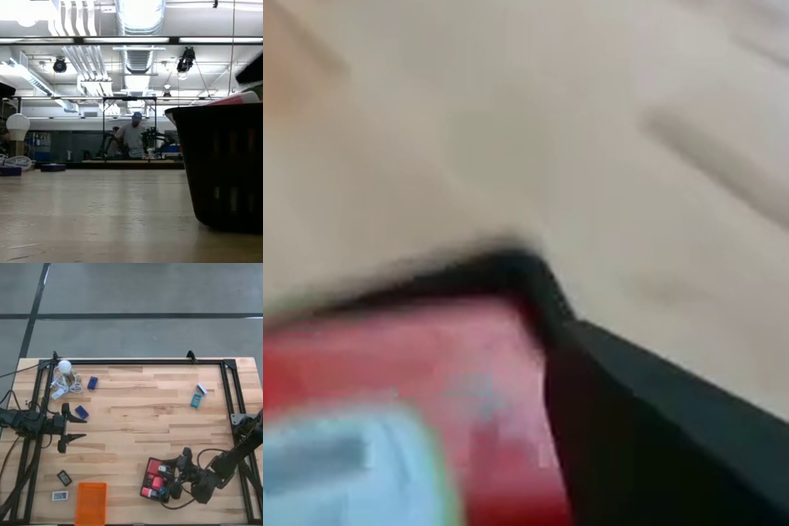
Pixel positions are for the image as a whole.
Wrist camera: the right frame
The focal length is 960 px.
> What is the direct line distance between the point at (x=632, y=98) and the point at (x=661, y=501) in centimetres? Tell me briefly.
The actual distance between the point at (x=632, y=98) and the point at (x=661, y=501) is close to 20.7cm.
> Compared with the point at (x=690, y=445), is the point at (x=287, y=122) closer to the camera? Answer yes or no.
No
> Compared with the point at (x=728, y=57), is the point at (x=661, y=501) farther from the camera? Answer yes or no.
No
